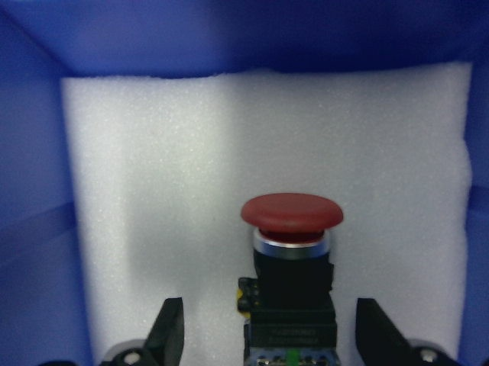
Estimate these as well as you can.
shift to point the jaws at the blue bin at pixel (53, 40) ... Left 8 cm and up 11 cm.
